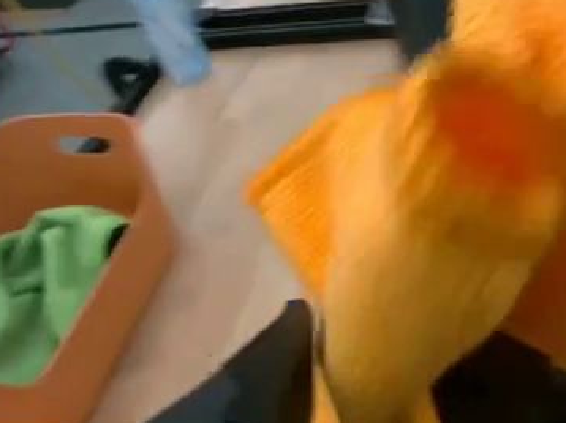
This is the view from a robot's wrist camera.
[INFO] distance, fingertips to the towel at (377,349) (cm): 3
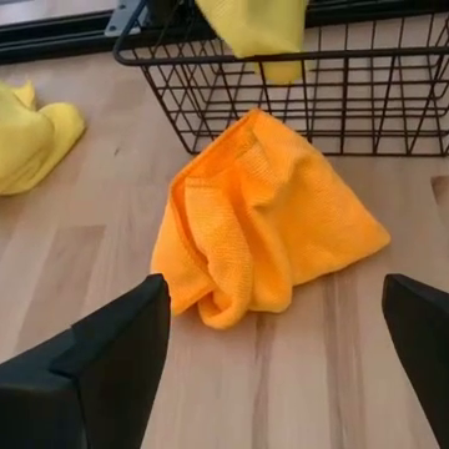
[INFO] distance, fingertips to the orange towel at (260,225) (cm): 15
